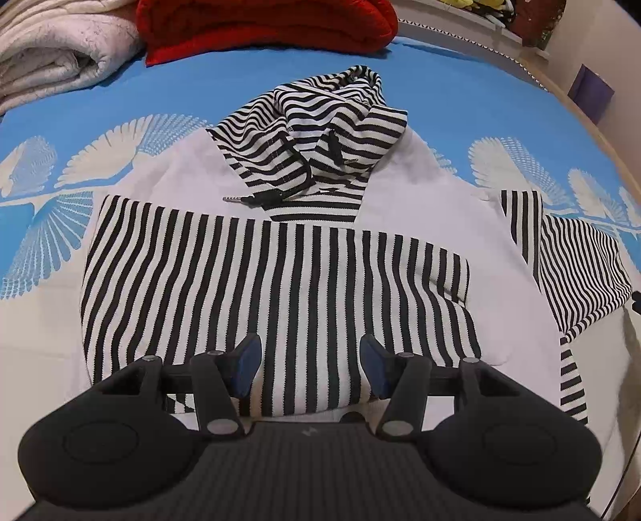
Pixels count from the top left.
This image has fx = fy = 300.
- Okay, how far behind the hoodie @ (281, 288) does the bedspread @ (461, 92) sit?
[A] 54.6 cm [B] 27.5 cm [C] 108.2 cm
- B
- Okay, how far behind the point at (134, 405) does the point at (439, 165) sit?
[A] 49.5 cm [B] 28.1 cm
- B
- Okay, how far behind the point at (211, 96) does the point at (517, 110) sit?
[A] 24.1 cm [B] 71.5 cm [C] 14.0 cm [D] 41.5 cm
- C
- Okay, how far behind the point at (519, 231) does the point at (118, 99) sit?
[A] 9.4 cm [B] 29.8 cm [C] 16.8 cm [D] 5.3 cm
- A
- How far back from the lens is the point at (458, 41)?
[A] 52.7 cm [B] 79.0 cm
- B
